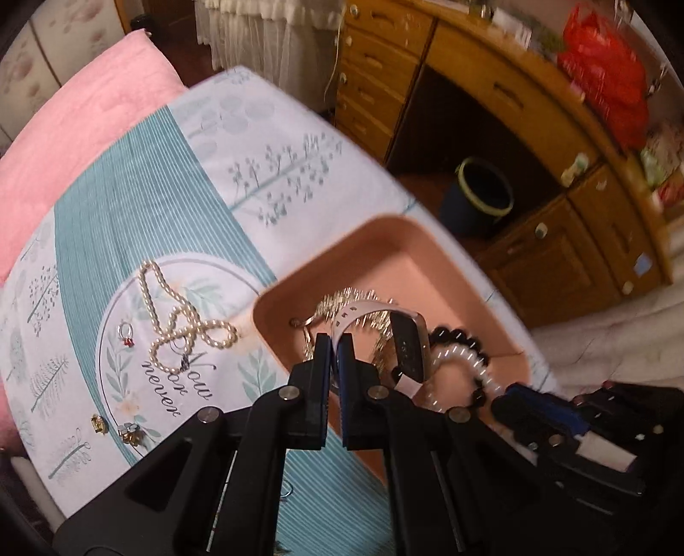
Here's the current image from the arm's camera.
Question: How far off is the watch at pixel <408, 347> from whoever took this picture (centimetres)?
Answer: 14.1 cm

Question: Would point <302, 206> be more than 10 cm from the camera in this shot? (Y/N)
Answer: Y

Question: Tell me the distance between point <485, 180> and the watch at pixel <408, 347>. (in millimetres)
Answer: 993 mm

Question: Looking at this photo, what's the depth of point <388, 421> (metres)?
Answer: 0.066 m

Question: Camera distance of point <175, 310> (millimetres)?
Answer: 186 mm

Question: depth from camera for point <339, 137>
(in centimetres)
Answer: 25.4 cm

